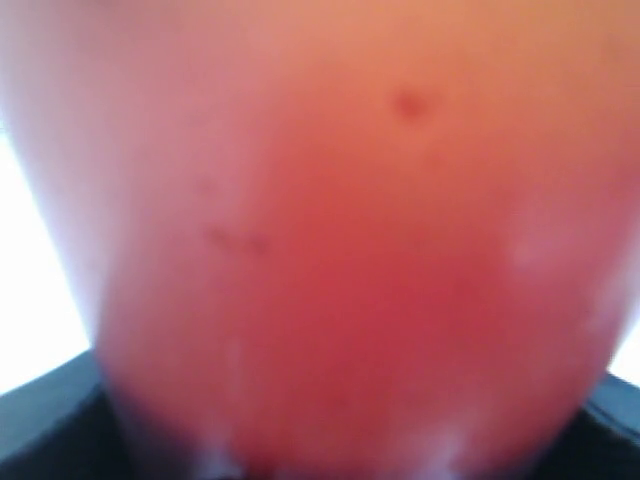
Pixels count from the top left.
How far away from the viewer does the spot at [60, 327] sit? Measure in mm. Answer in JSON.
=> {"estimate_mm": 262}
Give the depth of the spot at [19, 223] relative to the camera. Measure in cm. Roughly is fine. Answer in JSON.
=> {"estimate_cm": 34}
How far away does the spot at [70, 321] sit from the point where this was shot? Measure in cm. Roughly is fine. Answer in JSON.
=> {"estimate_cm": 27}
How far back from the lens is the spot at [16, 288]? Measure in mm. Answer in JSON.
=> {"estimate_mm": 287}
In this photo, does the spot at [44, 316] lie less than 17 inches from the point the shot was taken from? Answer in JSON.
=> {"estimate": true}
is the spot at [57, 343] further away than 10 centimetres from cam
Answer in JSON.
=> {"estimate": true}
